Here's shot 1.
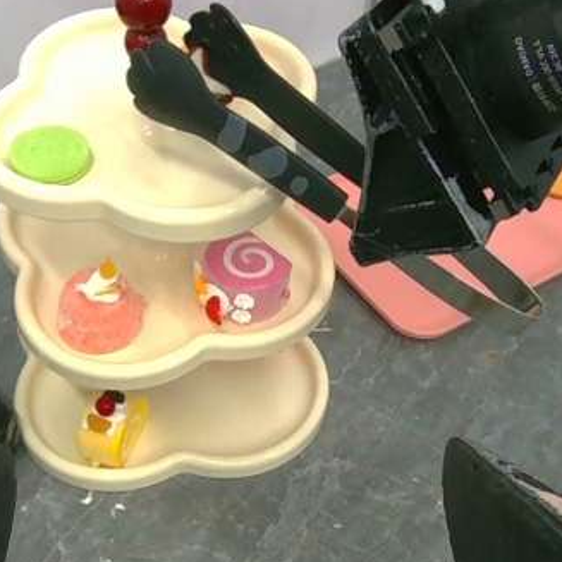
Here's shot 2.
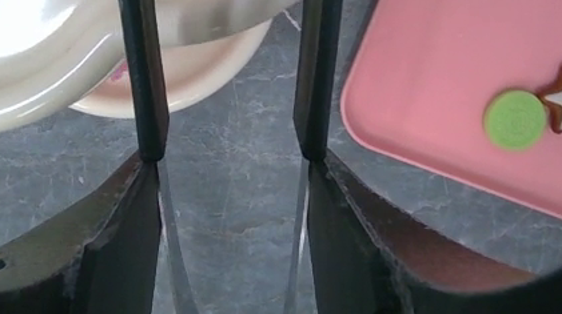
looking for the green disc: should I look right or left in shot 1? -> left
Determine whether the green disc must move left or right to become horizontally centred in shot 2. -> left
